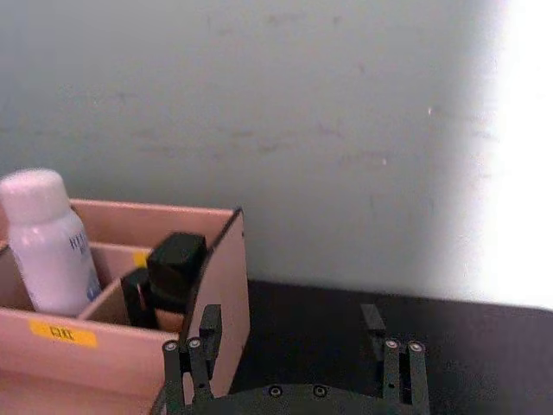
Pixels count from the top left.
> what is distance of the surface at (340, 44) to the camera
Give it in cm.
31
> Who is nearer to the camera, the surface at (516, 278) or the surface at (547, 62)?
surface at (547, 62)
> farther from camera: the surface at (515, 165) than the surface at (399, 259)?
no
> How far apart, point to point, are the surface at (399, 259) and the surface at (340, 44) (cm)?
24
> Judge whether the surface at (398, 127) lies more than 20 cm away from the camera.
yes
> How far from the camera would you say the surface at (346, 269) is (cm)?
41
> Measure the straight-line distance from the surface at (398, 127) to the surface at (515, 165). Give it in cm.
12
